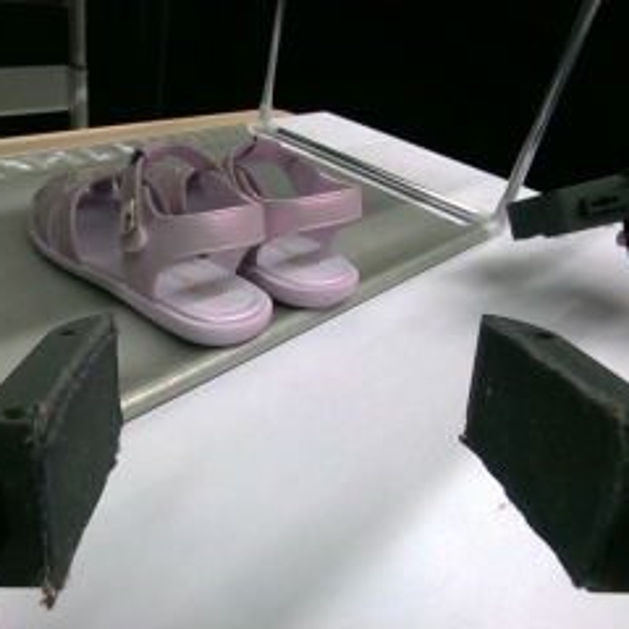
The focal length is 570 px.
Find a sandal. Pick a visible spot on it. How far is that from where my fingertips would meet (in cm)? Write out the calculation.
Where the fingertips would meet: at (294, 352), depth ≈ 11.4 cm
Sandal: at (155, 245), depth ≈ 25.1 cm
Ahead = object depth − fingertip depth = 25.1 − 11.4 = 13.7 cm
Right of the fingertips ≈ -4.9 cm
Down from the fingertips ≈ -3.8 cm
Distance = √(ahead² + right² + down²) = √(13.7² + (-4.9)² + (-3.8)²) = 15.0 cm
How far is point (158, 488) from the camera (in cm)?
20.5
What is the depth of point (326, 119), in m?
0.633
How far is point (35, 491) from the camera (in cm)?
7.0
